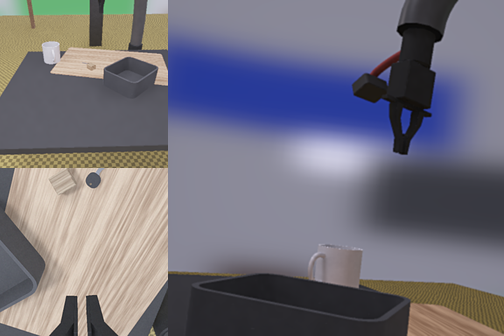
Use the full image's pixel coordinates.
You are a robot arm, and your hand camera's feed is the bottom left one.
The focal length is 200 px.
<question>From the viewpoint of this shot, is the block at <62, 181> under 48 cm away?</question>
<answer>Yes.</answer>
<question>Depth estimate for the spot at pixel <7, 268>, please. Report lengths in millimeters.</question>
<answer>~426 mm.</answer>
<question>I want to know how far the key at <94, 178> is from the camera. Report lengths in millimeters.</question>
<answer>~342 mm.</answer>
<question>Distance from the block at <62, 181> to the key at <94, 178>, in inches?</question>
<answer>~2.2 in.</answer>
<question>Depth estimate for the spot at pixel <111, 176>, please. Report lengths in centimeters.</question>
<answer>~34.3 cm.</answer>
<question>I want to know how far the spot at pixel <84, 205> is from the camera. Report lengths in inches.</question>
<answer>~14.4 in.</answer>
